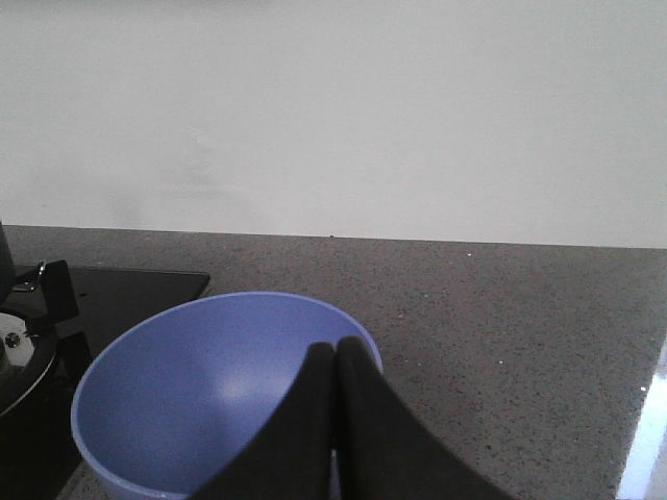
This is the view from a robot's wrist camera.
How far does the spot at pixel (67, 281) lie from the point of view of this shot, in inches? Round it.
I'd say 15 inches.

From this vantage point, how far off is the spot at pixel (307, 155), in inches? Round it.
Roughly 21 inches.

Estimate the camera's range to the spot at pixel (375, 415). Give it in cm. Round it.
That's 8 centimeters.

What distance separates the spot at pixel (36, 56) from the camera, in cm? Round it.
It's 53 centimeters away.

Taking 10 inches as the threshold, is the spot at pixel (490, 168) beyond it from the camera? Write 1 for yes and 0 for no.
1

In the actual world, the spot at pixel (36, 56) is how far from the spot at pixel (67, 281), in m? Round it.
approx 0.28 meters

